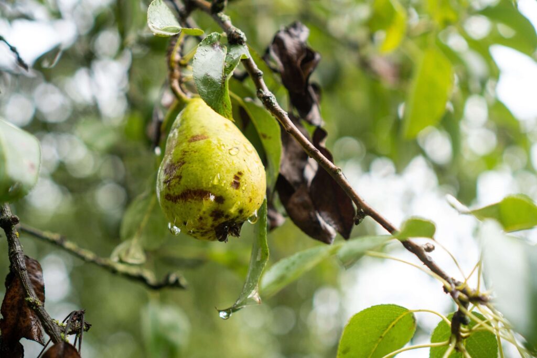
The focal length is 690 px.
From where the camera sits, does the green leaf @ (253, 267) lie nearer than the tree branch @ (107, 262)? yes
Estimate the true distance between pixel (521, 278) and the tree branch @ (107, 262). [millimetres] 301
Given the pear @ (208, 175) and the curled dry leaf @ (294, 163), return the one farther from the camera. curled dry leaf
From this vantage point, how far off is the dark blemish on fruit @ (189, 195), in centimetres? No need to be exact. 31
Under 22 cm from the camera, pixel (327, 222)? no
